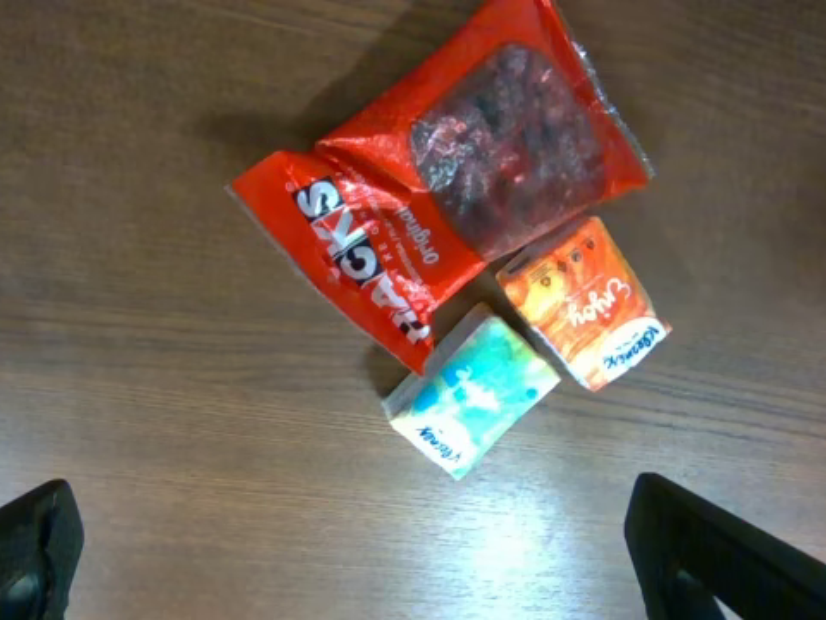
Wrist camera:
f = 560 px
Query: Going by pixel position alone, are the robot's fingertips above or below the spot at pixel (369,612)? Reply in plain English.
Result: The robot's fingertips appear above the spot at pixel (369,612) in the image.
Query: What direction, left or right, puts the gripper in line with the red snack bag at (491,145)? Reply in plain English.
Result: Right, no doubt.
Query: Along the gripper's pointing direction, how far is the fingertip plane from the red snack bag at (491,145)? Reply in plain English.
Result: About 17 cm, forward only.
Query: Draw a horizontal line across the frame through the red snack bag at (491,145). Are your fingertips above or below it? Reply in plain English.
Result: The fingertips appear below the red snack bag at (491,145) in the frame.
